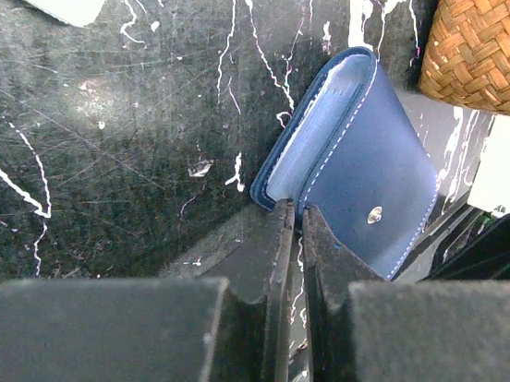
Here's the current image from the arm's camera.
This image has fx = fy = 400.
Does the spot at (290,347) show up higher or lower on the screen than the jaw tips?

lower

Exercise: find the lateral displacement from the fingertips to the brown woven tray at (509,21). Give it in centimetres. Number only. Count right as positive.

10.1

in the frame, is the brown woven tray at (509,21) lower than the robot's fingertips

no

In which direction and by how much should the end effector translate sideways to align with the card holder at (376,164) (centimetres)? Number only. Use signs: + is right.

3.2

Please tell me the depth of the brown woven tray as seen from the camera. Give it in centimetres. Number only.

19.0

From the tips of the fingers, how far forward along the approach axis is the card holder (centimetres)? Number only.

2.2

